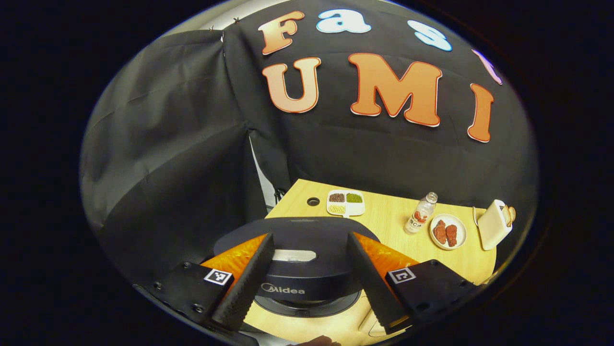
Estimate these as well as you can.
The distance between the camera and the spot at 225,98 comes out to 703 millimetres.
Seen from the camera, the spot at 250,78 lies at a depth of 688 millimetres.
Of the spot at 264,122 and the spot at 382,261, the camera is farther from the spot at 264,122.
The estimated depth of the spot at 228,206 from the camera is 914 millimetres.
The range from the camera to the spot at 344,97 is 535 millimetres.
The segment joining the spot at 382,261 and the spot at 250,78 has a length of 1004 millimetres.
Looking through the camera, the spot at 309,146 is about 784 millimetres away.
